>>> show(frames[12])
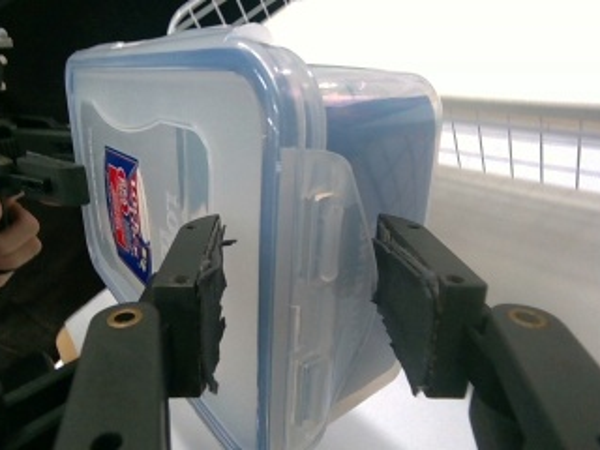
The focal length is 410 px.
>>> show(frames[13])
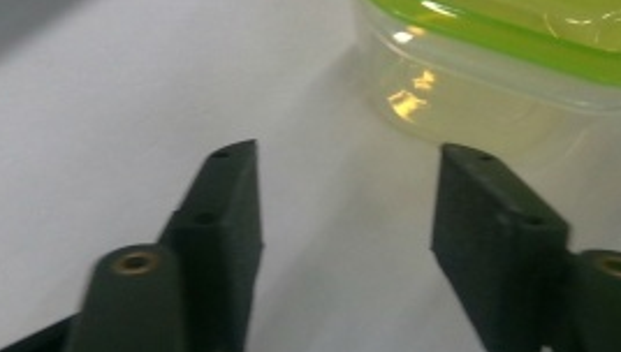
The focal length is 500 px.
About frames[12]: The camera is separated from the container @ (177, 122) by 14 cm.
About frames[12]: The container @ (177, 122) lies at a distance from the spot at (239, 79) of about 5 cm.
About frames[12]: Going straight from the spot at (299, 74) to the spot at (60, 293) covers 137 cm.
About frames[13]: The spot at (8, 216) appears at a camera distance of 14 cm.
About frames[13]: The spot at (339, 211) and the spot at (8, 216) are 10 cm apart.
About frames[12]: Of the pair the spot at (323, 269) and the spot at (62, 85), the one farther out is the spot at (62, 85).
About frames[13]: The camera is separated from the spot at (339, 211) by 15 cm.
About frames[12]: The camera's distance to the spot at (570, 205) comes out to 34 cm.
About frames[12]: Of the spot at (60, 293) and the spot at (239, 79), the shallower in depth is the spot at (239, 79).
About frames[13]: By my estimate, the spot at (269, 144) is 16 cm from the camera.
